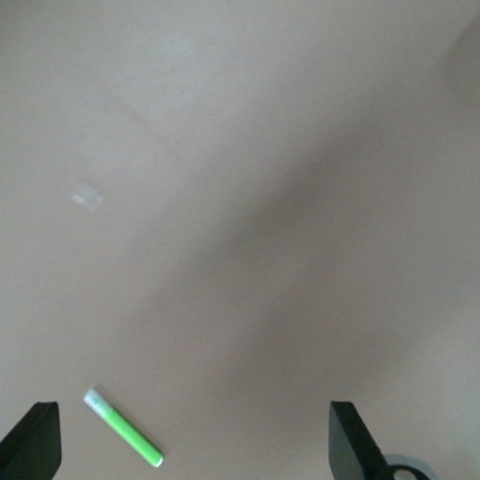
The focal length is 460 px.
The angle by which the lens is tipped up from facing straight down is 15 degrees.
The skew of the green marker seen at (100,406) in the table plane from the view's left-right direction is 51 degrees.
